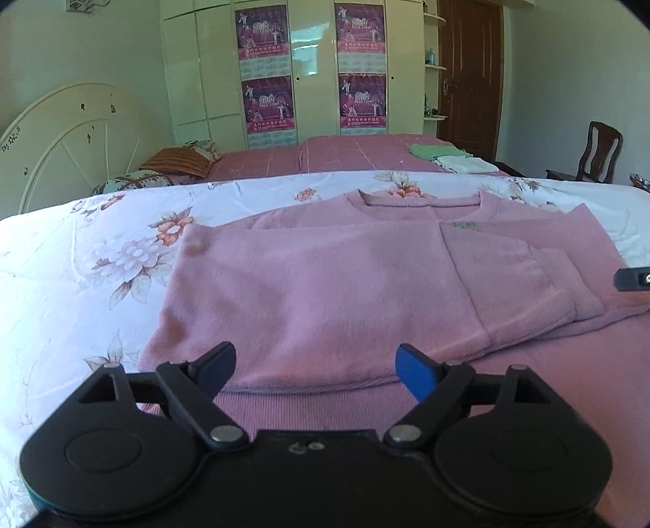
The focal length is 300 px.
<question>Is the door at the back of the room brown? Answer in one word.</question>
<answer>Yes</answer>
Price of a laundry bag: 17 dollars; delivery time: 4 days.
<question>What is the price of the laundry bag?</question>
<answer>17 dollars</answer>
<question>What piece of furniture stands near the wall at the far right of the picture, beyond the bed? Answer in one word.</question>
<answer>Chair</answer>
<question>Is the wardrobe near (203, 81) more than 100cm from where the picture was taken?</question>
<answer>yes</answer>
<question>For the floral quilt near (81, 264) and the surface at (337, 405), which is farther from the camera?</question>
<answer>floral quilt near (81, 264)</answer>
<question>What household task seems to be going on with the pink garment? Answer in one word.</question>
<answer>Folding</answer>
